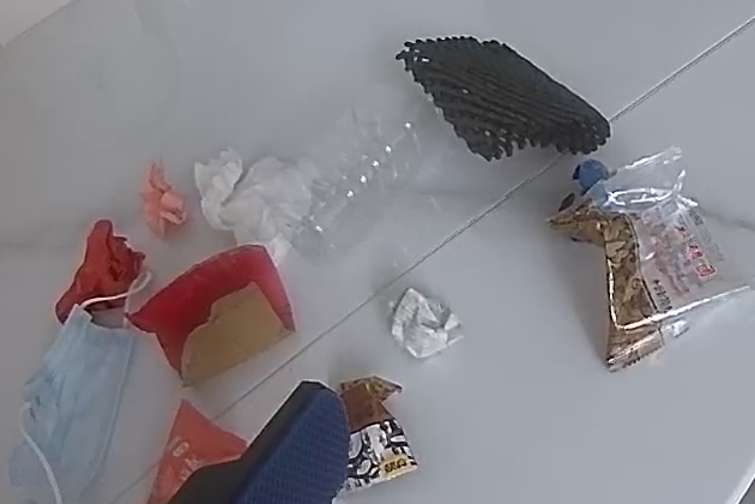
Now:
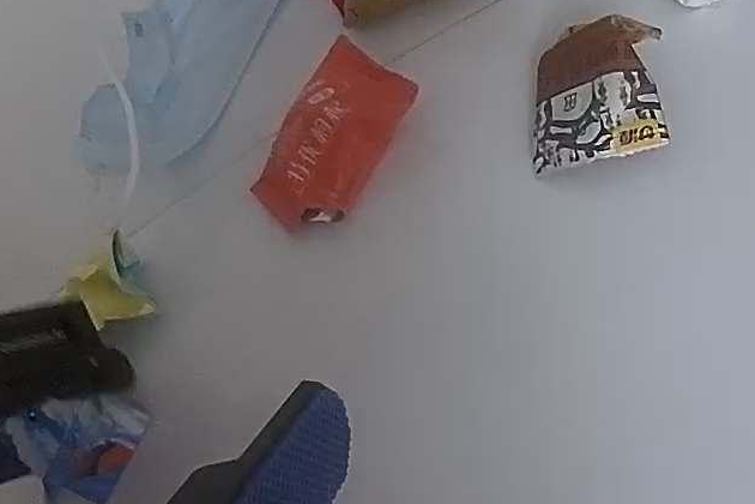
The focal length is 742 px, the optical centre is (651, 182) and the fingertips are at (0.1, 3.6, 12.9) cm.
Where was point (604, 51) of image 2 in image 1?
[364, 410]
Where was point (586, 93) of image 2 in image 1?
[357, 439]
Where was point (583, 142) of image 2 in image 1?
[360, 473]
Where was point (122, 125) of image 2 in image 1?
[41, 472]
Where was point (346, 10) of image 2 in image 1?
[183, 375]
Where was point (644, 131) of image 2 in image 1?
[399, 462]
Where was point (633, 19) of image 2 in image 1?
[381, 379]
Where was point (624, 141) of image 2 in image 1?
[388, 470]
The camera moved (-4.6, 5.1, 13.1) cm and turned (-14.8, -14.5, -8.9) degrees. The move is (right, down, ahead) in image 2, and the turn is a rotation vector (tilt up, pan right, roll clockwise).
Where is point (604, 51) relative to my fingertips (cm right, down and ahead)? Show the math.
Same point in image 1: (364, 410)
Lens distortion: too large to triangulate
Estimated depth ~ 26.6 cm
Right of the camera = (x - centre x) * depth / focal length = (604 - 651) * 26.6 / 742 = -1.7 cm
Down from the camera = (y - centre y) * depth / focal length = (51 - 182) * 26.6 / 742 = -4.7 cm
From the fingertips = (right, down, depth) - fingertips = (-1.7, -4.7, 26.6) - (0.1, 3.6, 12.9) = (-1.8, -8.3, 13.7) cm
Between the fingers? no
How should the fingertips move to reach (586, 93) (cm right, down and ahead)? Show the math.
Same point in image 1: (357, 439)
Lens distortion: too large to triangulate
Estimated depth ~ 26.5 cm
Right of the camera = (x - centre x) * depth / focal length = (586 - 651) * 26.5 / 742 = -2.3 cm
Down from the camera = (y - centre y) * depth / focal length = (93 - 182) * 26.5 / 742 = -3.2 cm
From the fingertips = (right, down, depth) - fingertips = (-2.3, -3.2, 26.5) - (0.1, 3.6, 12.9) = (-2.4, -6.8, 13.6) cm
Between the fingers? no
